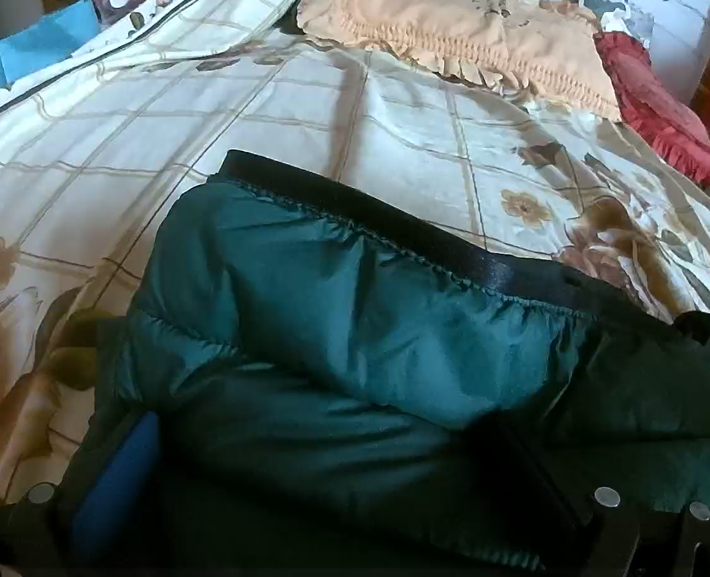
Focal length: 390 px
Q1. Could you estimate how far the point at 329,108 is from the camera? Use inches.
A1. 13.1 inches

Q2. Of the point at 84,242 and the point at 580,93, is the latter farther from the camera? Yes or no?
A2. yes

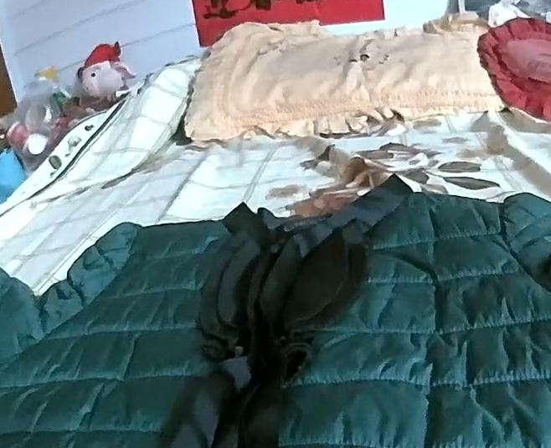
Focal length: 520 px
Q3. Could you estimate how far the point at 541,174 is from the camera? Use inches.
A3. 20.5 inches

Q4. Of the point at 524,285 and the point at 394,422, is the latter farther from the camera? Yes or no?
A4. no

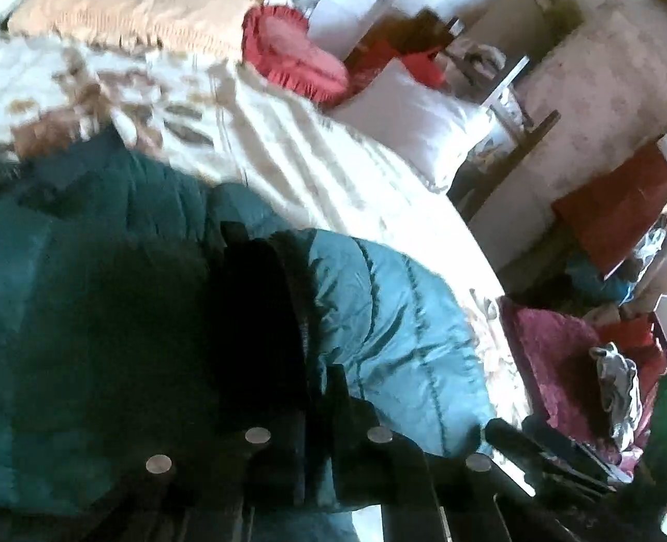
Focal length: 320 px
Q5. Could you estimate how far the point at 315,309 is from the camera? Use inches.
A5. 5.2 inches

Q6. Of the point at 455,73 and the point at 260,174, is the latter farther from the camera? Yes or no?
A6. no

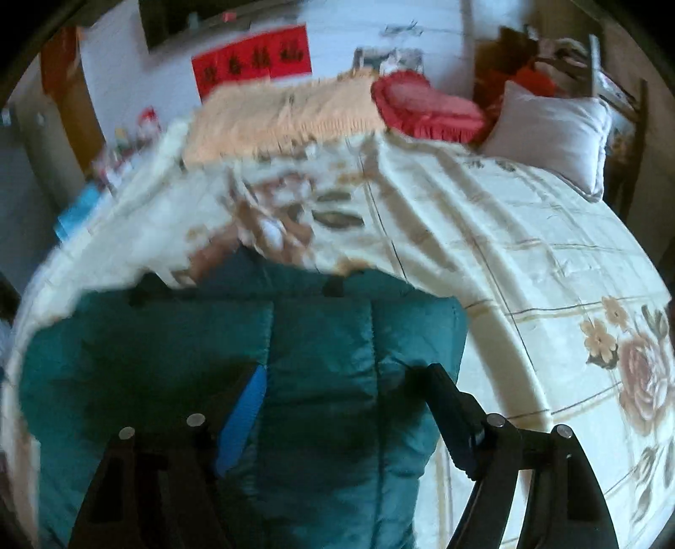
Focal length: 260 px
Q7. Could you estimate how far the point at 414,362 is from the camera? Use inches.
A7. 4.5 inches

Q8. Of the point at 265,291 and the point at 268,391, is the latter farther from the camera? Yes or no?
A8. no

